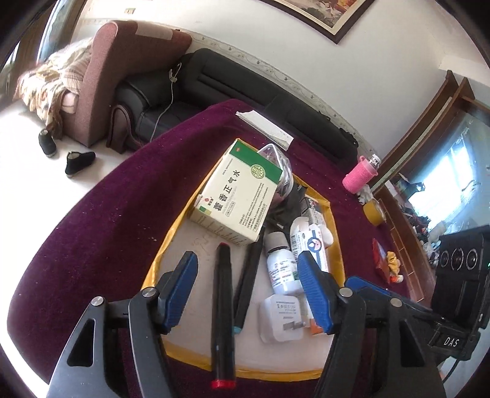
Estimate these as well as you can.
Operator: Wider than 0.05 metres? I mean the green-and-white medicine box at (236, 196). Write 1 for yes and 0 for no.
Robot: 1
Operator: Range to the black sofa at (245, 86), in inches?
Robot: Maybe 49.4 inches.
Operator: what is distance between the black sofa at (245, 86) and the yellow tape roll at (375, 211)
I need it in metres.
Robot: Just about 1.273 metres.
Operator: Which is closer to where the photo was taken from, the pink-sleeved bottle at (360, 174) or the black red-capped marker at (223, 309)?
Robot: It's the black red-capped marker.
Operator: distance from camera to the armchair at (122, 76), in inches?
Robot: Looks like 30.2 inches.
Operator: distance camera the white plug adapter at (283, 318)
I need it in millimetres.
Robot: Maybe 152 millimetres.
